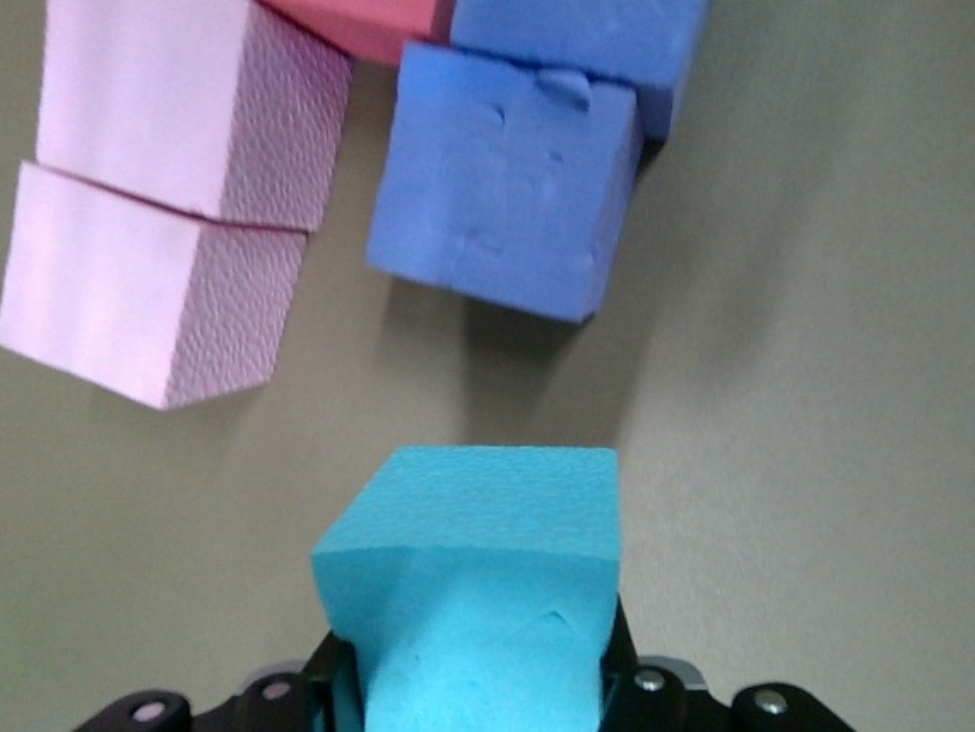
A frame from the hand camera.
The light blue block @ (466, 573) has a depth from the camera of 12 cm.
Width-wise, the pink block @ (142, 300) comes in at 6 cm.
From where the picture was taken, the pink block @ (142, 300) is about 20 cm away.
